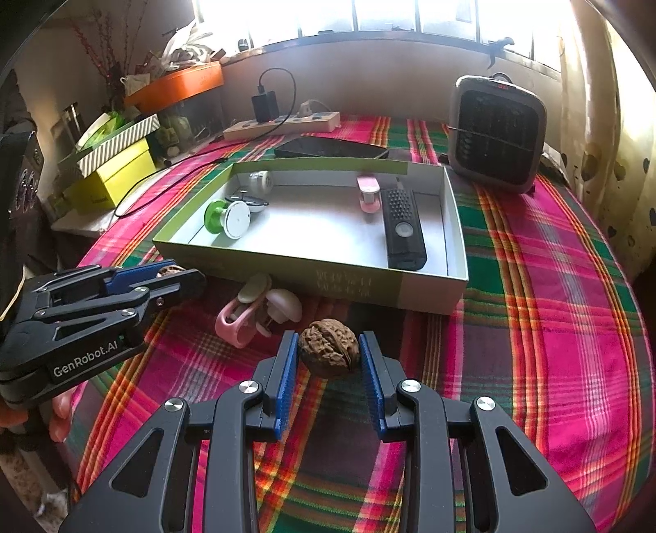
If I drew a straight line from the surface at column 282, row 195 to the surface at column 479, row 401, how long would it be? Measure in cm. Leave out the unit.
26.0
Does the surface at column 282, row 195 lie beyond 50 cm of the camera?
no
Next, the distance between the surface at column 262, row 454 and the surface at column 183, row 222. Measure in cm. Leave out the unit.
21.4
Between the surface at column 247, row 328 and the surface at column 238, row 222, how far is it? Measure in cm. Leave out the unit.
11.4
